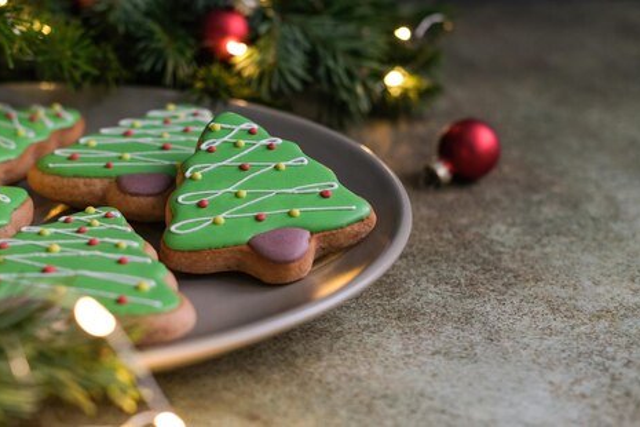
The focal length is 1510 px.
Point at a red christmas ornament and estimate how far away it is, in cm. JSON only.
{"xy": [464, 152], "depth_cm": 64.3}
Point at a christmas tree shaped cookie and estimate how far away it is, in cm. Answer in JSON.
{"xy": [81, 270], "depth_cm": 51.0}
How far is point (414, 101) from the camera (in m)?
0.710
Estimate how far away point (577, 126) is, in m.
0.725
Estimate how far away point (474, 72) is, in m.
0.802
